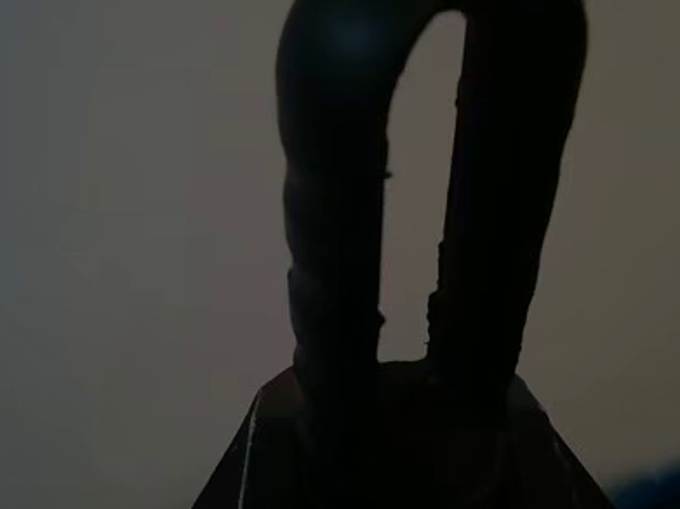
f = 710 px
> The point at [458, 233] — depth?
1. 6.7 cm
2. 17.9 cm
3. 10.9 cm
1
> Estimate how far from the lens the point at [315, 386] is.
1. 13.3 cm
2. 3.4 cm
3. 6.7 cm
3
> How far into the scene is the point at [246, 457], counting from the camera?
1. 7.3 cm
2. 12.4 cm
1
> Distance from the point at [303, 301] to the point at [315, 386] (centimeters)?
0.9 cm
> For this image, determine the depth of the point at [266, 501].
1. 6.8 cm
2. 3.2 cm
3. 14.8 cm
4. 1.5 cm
1
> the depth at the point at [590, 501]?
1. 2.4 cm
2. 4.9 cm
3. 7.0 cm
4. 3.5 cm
3
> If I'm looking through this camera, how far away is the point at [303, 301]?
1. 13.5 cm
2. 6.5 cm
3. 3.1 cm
2
